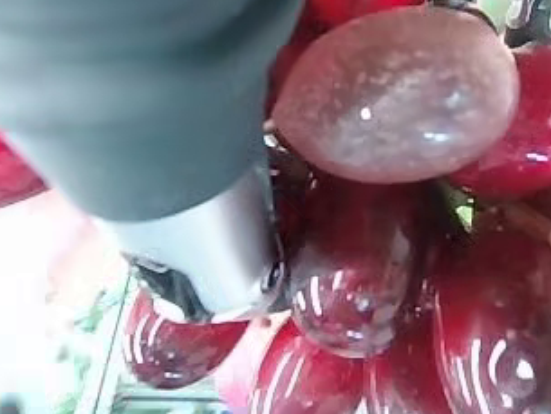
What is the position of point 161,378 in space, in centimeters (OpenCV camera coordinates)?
(-2.1, 3.2, 11.5)

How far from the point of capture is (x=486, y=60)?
6.9 cm

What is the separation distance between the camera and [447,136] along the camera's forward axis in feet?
0.232

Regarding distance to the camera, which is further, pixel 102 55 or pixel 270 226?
pixel 270 226

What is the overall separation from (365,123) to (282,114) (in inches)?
0.55

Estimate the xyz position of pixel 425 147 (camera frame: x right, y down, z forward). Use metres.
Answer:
(0.019, -0.008, 0.072)

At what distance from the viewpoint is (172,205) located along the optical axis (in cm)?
6.5

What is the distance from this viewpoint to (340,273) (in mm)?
80

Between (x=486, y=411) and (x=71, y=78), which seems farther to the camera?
(x=486, y=411)

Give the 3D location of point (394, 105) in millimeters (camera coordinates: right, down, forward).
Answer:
(15, -13, 71)

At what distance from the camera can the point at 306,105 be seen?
7.7 cm

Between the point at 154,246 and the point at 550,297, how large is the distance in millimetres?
52

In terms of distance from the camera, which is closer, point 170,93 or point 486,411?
point 170,93

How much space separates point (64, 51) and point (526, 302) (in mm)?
62

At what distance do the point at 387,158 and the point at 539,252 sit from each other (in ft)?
0.087

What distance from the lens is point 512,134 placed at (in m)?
0.076

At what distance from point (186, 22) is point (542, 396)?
2.42 inches

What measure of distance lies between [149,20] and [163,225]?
0.088 feet

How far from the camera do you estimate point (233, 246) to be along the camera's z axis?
7.3 cm

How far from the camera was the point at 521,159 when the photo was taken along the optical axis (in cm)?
7.7

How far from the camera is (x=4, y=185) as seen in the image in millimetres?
104
